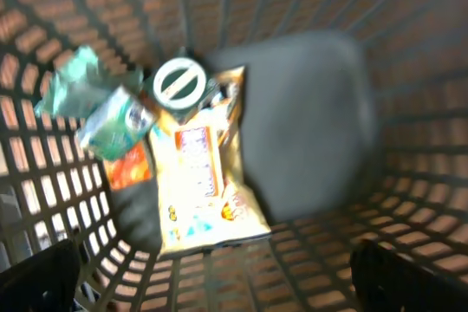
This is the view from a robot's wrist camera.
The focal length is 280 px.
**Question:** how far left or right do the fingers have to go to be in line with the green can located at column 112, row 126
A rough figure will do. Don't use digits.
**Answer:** Left by four inches

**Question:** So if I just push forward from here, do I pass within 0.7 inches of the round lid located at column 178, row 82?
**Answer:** No

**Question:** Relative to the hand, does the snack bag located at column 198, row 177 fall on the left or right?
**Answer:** Left

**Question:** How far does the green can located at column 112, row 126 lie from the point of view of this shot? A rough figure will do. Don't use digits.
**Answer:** Eleven inches

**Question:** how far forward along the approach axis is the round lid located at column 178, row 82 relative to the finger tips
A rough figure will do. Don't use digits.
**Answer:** Ten inches

